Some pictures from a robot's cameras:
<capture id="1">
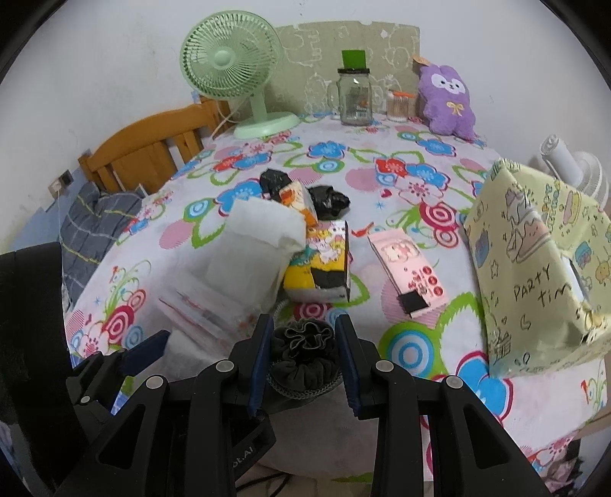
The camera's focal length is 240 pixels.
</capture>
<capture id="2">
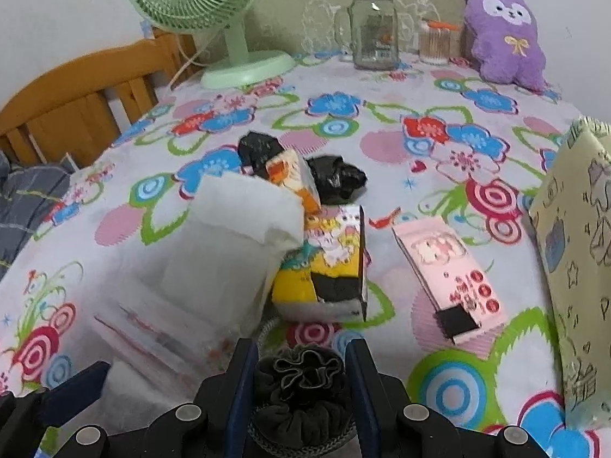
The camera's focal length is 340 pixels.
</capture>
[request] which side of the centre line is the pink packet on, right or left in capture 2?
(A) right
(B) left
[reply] A
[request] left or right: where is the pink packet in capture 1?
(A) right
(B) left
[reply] A
